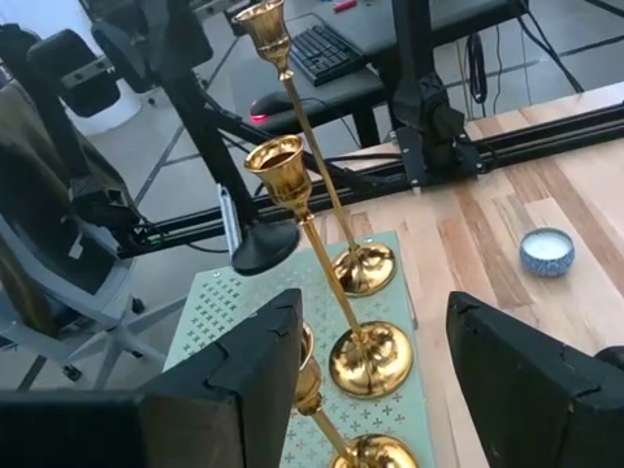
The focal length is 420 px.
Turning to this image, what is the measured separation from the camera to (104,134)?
4.520 m

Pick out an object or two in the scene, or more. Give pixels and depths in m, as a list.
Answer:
- small blue tealight cup (547, 251): 0.491 m

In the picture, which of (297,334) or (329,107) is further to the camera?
(329,107)

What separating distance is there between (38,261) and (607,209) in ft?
4.494

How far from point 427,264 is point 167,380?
55.4 centimetres

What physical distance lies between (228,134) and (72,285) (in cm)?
88.9

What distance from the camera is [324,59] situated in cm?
110.9

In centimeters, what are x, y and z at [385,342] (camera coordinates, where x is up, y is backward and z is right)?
(-8.3, -31.8, 5.6)

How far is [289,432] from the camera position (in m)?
0.306

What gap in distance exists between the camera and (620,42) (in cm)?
258.9

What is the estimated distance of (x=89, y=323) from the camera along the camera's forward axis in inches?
55.33

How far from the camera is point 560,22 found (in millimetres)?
3112

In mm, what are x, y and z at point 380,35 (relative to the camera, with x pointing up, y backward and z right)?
(481, -1010, 167)

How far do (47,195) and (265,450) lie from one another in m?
1.428

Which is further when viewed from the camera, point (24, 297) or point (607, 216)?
point (24, 297)

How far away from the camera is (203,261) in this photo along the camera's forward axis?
2.216 m

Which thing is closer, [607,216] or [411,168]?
[607,216]

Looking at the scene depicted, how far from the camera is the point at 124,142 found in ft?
13.642
